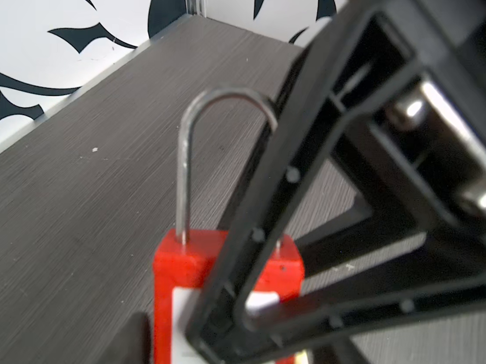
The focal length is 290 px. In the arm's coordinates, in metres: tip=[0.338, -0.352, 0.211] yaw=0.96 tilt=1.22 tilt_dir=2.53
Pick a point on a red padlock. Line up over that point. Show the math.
Red padlock: at (179, 271)
Where the gripper would land: (226, 332)
Error right in the picture ~ -0.011 m
Error up in the picture ~ 0.004 m
Picture right, in the arm's axes = (cos(yaw), sin(yaw)) = (cos(0.96), sin(0.96)) = (0.574, 0.819)
Picture up, in the arm's axes = (-sin(yaw), cos(yaw)) = (-0.819, 0.574)
Move = error right * picture right + error up * picture up = -0.011 * (0.574, 0.819) + 0.004 * (-0.819, 0.574) = (-0.010, -0.007) m
Target = tip + move = (0.338, -0.352) + (-0.010, -0.007) = (0.328, -0.359) m
Length of the move = sqrt((-0.010)**2 + (-0.007)**2) = 0.012 m
Lined up before the move (within 0.02 m)? 0.012 < 0.02, so yes
